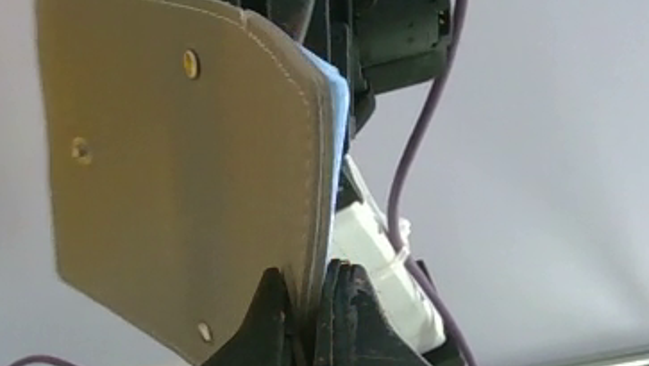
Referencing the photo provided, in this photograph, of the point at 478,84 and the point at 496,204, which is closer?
the point at 478,84

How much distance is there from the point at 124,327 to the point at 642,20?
707mm

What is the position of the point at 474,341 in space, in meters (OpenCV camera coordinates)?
(0.196, 0.208, 1.012)

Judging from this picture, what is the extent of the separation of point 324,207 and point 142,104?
5.6 cm

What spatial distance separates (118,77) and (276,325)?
81mm

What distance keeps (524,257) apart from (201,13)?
34.85 inches

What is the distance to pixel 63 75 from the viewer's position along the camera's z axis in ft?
0.58

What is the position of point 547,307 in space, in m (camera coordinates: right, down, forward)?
(0.293, 0.164, 1.015)

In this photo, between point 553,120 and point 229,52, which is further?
point 553,120

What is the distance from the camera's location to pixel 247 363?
0.10m

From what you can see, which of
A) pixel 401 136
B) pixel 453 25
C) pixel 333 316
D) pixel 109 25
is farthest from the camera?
pixel 401 136

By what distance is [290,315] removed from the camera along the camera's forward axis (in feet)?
0.39

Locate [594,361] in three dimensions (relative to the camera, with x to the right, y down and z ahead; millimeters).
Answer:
(370, 245, 1058)

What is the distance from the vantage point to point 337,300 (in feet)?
0.40

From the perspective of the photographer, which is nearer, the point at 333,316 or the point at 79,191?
the point at 333,316

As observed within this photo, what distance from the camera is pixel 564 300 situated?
101.5 cm

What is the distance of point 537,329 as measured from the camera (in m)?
1.02

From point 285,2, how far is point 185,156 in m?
0.11

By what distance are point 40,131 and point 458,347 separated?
504 millimetres

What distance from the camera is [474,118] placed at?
895 millimetres

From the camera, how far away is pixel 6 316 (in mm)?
888

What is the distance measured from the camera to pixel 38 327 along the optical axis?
901mm

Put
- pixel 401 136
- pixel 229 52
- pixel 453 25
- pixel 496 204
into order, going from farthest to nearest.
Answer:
pixel 496 204
pixel 401 136
pixel 453 25
pixel 229 52
